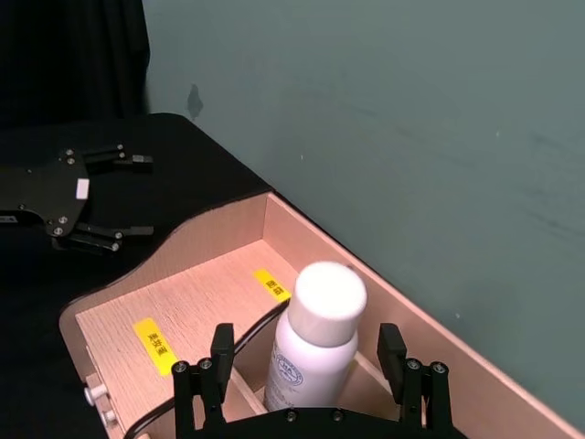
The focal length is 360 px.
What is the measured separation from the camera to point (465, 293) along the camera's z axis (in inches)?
15.30

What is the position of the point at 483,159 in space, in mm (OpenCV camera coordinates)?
(180, -56, 333)

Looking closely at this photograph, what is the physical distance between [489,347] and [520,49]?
29.4 centimetres

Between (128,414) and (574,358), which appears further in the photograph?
(574,358)

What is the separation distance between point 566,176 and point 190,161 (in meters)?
0.539

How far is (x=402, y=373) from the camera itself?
0.449 feet

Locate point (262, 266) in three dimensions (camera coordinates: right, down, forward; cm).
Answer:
(-2.5, 4.3, 32.7)

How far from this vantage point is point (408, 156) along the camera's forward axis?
0.395 m

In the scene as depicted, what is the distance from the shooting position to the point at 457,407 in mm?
231

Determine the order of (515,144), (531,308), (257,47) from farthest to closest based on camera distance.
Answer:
(257,47) → (531,308) → (515,144)

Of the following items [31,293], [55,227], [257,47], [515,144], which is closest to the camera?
[55,227]

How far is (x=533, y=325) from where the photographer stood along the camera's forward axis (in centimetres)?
34.2

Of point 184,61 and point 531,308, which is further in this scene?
point 184,61

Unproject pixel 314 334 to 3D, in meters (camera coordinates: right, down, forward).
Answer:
(0.011, 0.053, 0.167)

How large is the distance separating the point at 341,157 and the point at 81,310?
33.9 cm

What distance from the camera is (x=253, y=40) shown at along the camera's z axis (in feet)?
1.782

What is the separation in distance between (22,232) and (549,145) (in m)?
0.564

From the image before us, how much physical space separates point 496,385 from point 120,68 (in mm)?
942

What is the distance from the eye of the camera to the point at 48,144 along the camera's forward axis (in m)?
0.618

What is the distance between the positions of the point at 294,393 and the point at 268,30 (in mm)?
485

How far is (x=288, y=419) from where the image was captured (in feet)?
0.340

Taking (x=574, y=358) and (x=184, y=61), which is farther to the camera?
(x=184, y=61)

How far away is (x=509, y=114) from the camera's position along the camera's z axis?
305mm
